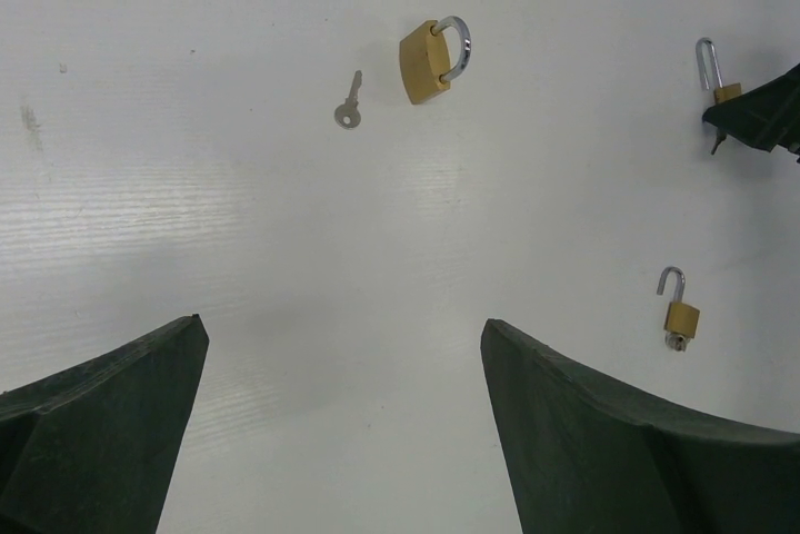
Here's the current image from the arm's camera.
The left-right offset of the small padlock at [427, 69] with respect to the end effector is 4.9 centimetres to the right.
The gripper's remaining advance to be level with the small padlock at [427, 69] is 23.9 centimetres.
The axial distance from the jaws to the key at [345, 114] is 22.7 centimetres.
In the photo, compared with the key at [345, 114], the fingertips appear lower.
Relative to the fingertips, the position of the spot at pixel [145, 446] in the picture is lower.
